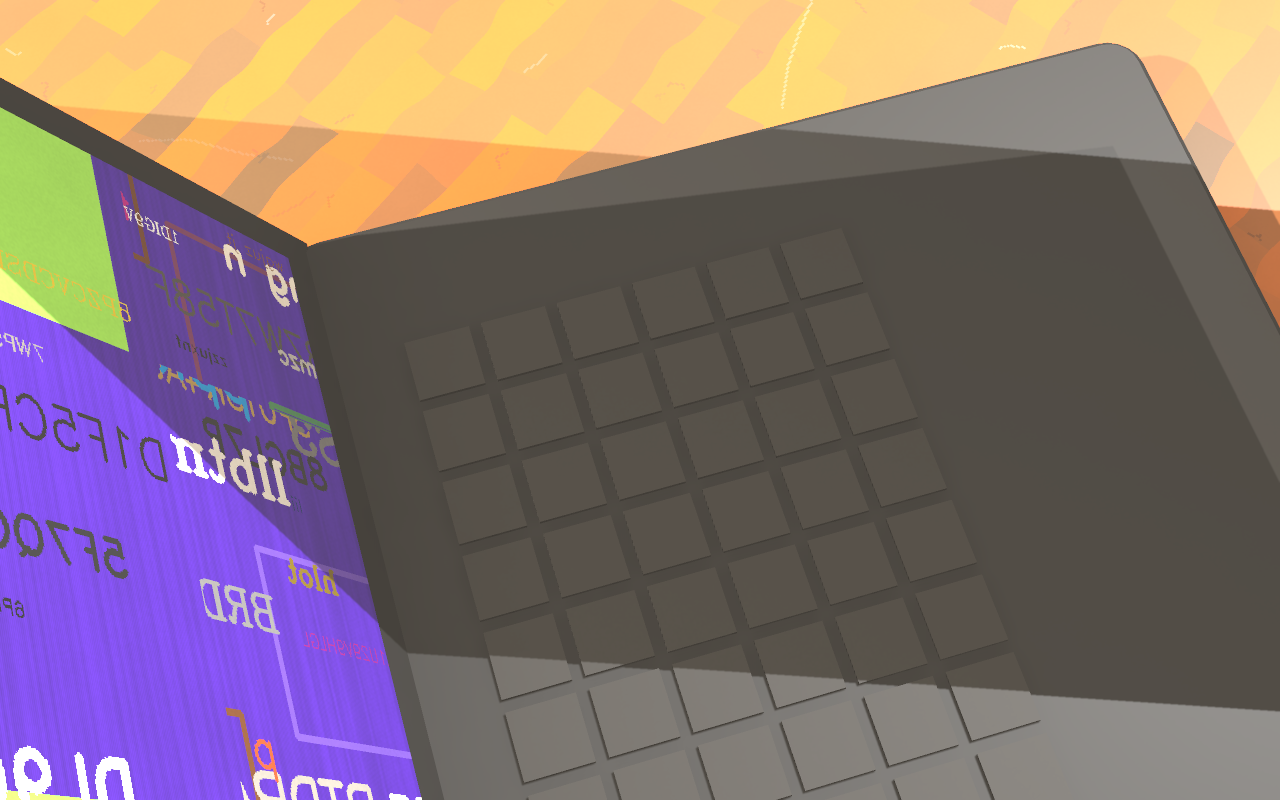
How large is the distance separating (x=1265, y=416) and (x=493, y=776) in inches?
7.78

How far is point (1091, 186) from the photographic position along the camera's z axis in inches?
17.78

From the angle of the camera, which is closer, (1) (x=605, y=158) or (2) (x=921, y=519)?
(2) (x=921, y=519)

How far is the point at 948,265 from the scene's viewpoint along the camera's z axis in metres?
0.442

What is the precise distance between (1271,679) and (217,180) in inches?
11.20

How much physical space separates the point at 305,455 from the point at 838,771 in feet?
0.444

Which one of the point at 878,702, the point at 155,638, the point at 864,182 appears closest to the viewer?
the point at 155,638

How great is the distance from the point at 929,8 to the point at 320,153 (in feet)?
0.555

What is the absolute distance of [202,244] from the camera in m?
0.401

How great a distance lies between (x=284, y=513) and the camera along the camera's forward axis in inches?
14.98

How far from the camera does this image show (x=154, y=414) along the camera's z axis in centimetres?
35.5

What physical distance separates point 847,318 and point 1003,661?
3.58 inches

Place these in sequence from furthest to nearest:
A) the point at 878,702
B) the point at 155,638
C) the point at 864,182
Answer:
the point at 864,182
the point at 878,702
the point at 155,638

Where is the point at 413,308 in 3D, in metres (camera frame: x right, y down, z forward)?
(-0.055, -0.022, 0.438)

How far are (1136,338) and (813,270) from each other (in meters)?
0.079

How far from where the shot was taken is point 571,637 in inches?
15.78

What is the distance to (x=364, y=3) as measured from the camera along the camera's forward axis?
0.493 meters

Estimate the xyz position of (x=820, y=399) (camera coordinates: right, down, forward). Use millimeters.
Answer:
(43, 0, 425)

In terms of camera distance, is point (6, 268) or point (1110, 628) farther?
point (1110, 628)

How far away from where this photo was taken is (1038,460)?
0.419m

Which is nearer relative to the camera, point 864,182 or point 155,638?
point 155,638

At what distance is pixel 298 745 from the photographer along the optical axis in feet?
1.138

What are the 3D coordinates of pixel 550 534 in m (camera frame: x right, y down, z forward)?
(-0.020, 0.031, 0.411)
